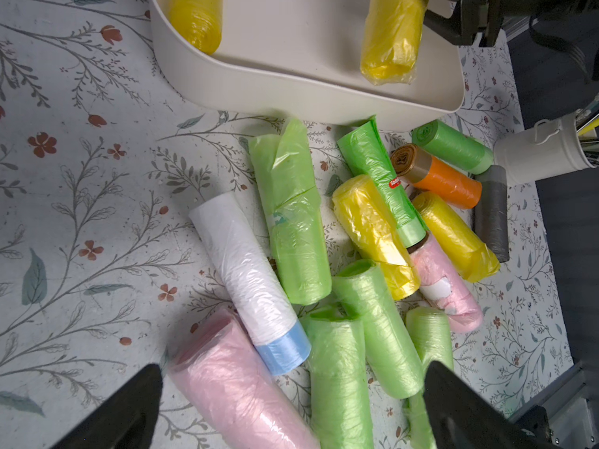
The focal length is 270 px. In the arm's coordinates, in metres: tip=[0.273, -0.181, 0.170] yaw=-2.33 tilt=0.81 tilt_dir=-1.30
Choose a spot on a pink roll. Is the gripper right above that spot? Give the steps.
Pink roll: pixel (219, 372)
Spot straight below the gripper: (215, 329)
Offset right in the picture ≈ 0.002 m
Offset up in the picture ≈ -0.027 m
Picture right, in the arm's axes = (cos(yaw), sin(yaw)) = (cos(-2.33), sin(-2.33)) = (-0.688, -0.725)
Picture up, in the arm's axes = (-sin(yaw), cos(yaw)) = (0.725, -0.688)
Move = offset right × picture right + offset up × picture up = 0.002 × (-0.688, -0.725) + (-0.027) × (0.725, -0.688) = (-0.021, 0.017) m
Target = tip + move = (0.273, -0.181) + (-0.021, 0.017) = (0.252, -0.164) m
Distance to move = √((-0.021)² + 0.017²) = 0.027 m
Lined up (within 0.02 m)? 0.027 ≥ 0.02, so no
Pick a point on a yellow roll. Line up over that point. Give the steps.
Yellow roll: pixel (361, 210)
Spot straight below the gripper: (215, 329)
Offset right in the picture ≈ 0.142 m
Offset up in the picture ≈ 0.100 m
Picture right, in the arm's axes = (cos(yaw), sin(yaw)) = (cos(-2.33), sin(-2.33)) = (-0.688, -0.725)
Picture up, in the arm's axes = (-sin(yaw), cos(yaw)) = (0.725, -0.688)
Move = offset right × picture right + offset up × picture up = 0.142 × (-0.688, -0.725) + 0.100 × (0.725, -0.688) = (-0.025, -0.172) m
Target = tip + move = (0.273, -0.181) + (-0.025, -0.172) = (0.248, -0.353) m
Distance to move = √((-0.025)² + (-0.172)²) = 0.174 m
Lined up to begin with (within 0.02 m)? 0.174 ≥ 0.02, so no
